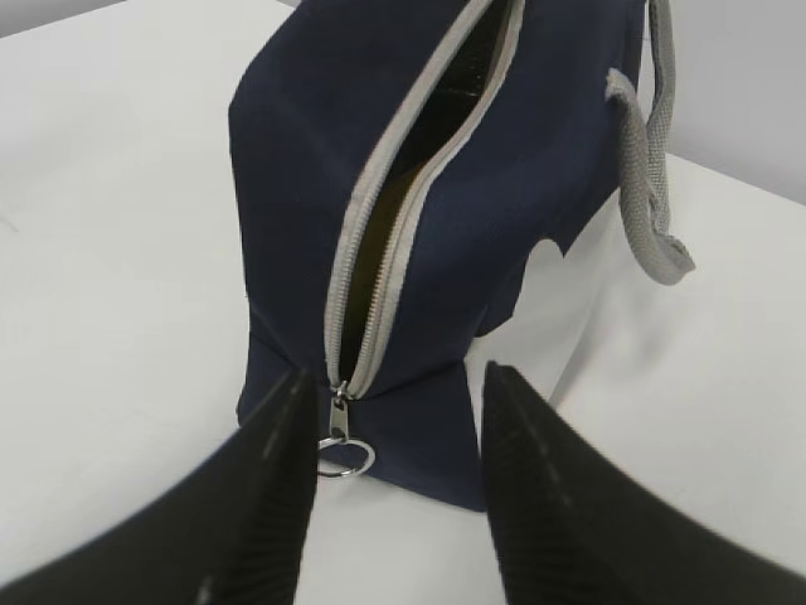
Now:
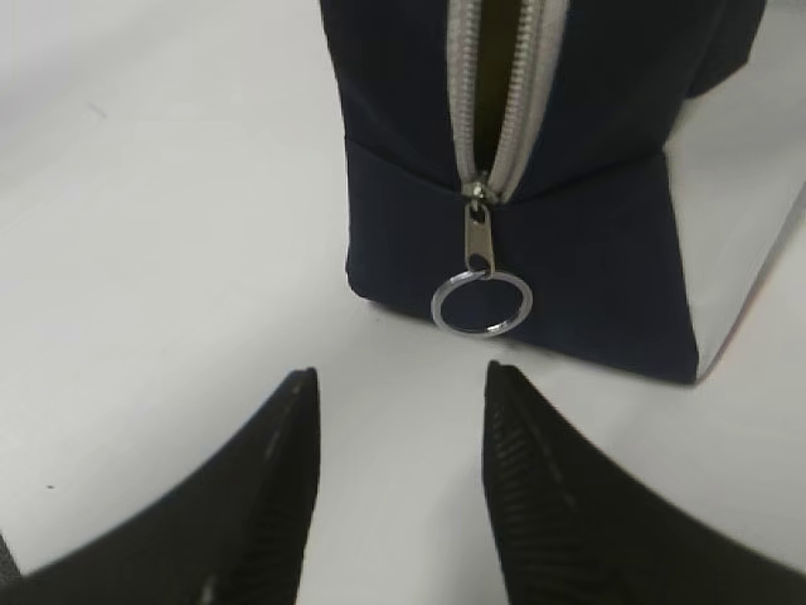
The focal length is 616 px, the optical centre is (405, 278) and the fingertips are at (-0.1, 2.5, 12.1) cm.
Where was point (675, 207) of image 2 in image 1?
[471, 396]
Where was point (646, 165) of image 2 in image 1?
[452, 372]
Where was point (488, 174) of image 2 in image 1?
[347, 383]
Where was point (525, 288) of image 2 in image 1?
[370, 449]
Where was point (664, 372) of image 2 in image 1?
[465, 502]
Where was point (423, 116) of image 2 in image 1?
[307, 340]
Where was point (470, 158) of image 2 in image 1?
[336, 368]
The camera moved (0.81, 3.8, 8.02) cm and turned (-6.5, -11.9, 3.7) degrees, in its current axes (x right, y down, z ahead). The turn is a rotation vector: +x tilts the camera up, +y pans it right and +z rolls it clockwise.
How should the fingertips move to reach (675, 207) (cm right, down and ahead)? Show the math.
Same point in image 1: (471, 396)
Lens distortion: small
Corrected for the turn = (471, 396) rotated by (6.5, 11.9, -3.7) degrees = (609, 320)
Disparity in y = 320 - 207 = 113 px
Pixels from centre = 320 - 278 = 42 px
Depth = (focal length × move down - pixels from centre × move ahead) / disparity = (616 × 3.8 - 42 × 8.02) / 113 = (2340.8 - 336.84) / 113 = 2003.96 / 113 = 17.7 cm
Right of the camera = (x - centre x) × depth / focal length = (675 - 405) × 17.7 / 616 = 7.8 cm
Down from the camera = (y - centre y) × depth / focal length = (207 - 278) × 17.7 / 616 = -2.0 cm
Offset = (right, down, depth) - fingertips = (7.8, -2.0, 17.7) - (-0.1, 2.5, 12.1) = (7.9, -4.5, 5.6) cm
If I closed now, would that point be between the fingertips? no
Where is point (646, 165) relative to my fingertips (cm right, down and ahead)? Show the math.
Same point in image 1: (452, 372)
Lens distortion: small
Corrected for the turn = (452, 372) rotated by (6.5, 11.9, -3.7) degrees = (587, 296)
Disparity in y = 296 - 165 = 131 px
Pixels from centre = 296 - 278 = 18 px
Depth = (focal length × move down - pixels from centre × move ahead) / disparity = (616 × 3.8 - 18 × 8.02) / 131 = (2340.8 - 144.36) / 131 = 2196.44 / 131 = 16.8 cm
Right of the camera = (x - centre x) × depth / focal length = (646 - 405) × 16.8 / 616 = 6.6 cm
Down from the camera = (y - centre y) × depth / focal length = (165 - 278) × 16.8 / 616 = -3.1 cm
Offset = (right, down, depth) - fingertips = (6.6, -3.1, 16.8) - (-0.1, 2.5, 12.1) = (6.7, -5.6, 4.7) cm
If I closed now, would that point be between the fingertips? no
